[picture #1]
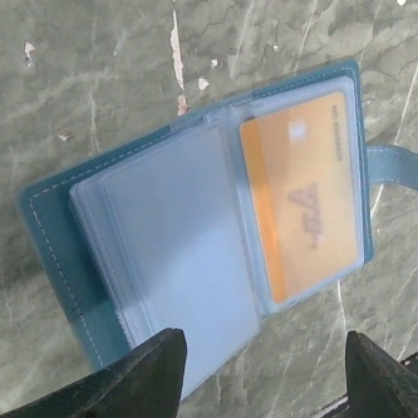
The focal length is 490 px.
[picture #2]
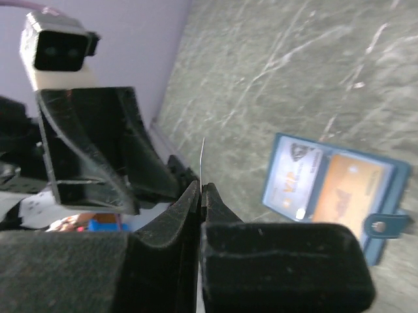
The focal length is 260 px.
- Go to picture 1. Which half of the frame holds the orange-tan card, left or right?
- right
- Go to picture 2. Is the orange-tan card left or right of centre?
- right
